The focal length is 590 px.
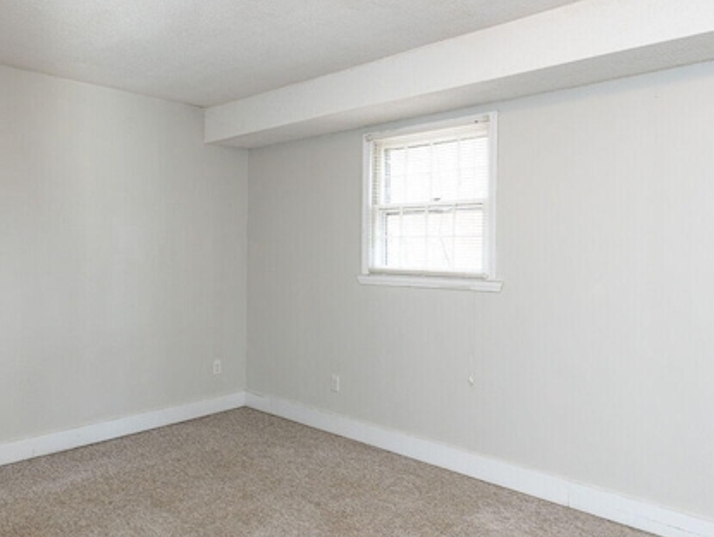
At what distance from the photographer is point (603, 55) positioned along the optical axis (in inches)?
113

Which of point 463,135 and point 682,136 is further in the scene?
point 463,135

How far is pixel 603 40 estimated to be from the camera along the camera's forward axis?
9.39ft

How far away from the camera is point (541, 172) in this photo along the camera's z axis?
11.8 feet

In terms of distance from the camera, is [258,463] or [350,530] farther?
[258,463]

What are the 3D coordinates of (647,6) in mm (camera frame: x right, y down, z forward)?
(1276, -1162, 2737)

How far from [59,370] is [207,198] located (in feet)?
5.94

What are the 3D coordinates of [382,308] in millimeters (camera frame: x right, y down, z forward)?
(177, 292, 4365)

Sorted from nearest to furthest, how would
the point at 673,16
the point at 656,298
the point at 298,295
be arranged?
the point at 673,16 < the point at 656,298 < the point at 298,295

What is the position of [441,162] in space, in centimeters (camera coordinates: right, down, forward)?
(56, -72, 408)

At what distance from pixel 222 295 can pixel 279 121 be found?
1672mm

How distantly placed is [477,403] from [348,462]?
943 mm

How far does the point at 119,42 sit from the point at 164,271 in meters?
1.91

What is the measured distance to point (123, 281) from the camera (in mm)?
4383

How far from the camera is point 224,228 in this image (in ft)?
16.8

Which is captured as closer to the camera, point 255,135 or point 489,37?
point 489,37

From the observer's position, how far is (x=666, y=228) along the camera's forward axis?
125 inches

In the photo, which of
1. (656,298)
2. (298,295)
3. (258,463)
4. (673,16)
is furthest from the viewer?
(298,295)

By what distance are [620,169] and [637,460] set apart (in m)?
1.53

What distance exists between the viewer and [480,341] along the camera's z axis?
12.7 feet

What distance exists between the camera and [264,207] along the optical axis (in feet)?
16.9

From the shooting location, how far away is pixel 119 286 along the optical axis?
4362 millimetres

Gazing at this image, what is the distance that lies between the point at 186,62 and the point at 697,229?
301cm
